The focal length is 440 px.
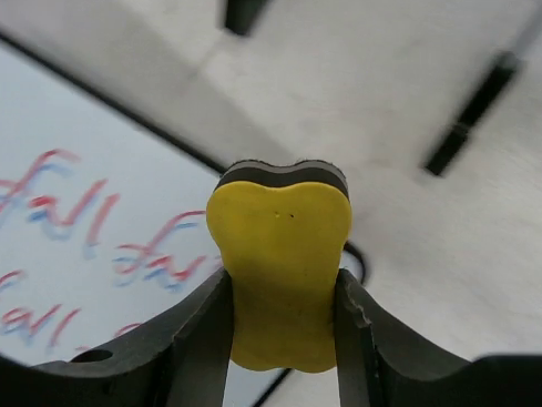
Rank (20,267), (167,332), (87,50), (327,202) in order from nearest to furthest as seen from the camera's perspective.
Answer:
(167,332), (327,202), (20,267), (87,50)

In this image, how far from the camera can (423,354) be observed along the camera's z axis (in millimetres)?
75

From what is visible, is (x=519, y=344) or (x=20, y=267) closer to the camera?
(x=519, y=344)

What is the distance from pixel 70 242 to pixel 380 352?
22.6 centimetres

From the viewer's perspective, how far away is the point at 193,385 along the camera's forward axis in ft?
0.28

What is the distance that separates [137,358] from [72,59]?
0.31 metres

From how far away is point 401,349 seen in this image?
0.08 m

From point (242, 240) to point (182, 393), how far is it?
59 mm

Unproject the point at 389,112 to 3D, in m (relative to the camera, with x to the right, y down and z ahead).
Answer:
(0.071, -0.054, 0.259)

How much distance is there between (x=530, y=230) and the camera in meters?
0.24

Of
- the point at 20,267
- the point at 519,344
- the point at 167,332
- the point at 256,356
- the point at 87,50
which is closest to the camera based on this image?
the point at 167,332

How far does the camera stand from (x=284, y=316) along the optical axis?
0.14 meters

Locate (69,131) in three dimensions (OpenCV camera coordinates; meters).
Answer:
(-0.105, -0.037, 0.237)

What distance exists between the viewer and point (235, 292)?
0.14 meters

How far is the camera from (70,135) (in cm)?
23.8

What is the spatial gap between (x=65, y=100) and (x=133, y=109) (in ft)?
0.29

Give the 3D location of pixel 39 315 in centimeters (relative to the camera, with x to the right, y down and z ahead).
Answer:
(-14.1, 6.8, 27.0)

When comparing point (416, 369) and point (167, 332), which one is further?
point (167, 332)

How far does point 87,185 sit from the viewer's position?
9.72 inches

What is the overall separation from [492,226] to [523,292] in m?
0.04

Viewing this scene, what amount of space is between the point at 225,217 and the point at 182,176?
12.2 cm

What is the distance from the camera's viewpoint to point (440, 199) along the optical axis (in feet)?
0.82

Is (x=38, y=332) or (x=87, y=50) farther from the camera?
(x=87, y=50)
